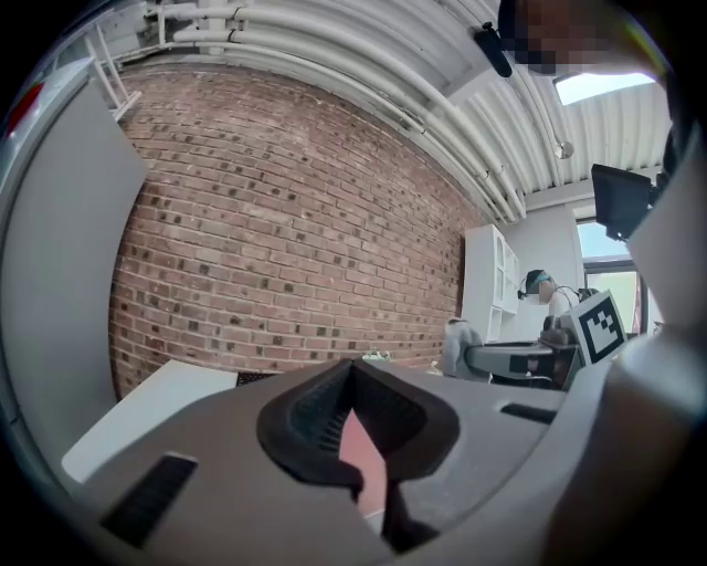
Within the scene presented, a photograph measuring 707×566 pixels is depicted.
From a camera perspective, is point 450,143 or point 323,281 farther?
point 450,143

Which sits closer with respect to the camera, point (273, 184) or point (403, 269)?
point (273, 184)

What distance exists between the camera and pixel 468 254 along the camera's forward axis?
125.7 cm

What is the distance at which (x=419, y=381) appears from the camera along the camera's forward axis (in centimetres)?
6.7

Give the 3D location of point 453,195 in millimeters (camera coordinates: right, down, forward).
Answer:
(1005, -834, 1379)

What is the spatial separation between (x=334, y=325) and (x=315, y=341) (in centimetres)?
11.6

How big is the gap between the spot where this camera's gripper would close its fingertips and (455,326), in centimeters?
13.6

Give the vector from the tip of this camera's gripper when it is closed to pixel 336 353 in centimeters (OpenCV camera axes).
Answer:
(-8.1, 31.3, 67.7)

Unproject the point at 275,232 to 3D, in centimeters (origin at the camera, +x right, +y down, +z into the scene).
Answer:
(-32.7, -20.5, 67.2)

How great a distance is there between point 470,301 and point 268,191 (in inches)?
60.60

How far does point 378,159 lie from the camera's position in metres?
0.951

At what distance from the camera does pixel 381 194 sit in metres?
0.947

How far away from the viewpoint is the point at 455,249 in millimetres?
1316

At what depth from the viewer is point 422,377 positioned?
0.072 m

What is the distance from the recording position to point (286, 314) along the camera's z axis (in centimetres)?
68.8

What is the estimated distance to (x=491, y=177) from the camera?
1.244 m

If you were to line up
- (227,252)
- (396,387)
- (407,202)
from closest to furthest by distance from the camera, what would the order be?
(396,387) < (227,252) < (407,202)

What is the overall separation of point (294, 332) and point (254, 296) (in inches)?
9.05

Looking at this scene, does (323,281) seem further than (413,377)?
Yes

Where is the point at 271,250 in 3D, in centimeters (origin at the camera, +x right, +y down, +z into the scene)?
(-34.0, -12.6, 66.4)

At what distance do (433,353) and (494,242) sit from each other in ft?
3.282

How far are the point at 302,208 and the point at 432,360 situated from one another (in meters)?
1.347

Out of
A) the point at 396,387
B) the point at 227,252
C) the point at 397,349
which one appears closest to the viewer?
the point at 396,387

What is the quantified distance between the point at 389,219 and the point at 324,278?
1.787 feet

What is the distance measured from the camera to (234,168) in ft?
1.888

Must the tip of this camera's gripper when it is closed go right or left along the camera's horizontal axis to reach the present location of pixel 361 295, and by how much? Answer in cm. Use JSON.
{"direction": "right", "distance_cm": 4.8}

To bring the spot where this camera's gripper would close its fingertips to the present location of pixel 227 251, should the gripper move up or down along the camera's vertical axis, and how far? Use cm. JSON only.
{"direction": "up", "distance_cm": 16.9}
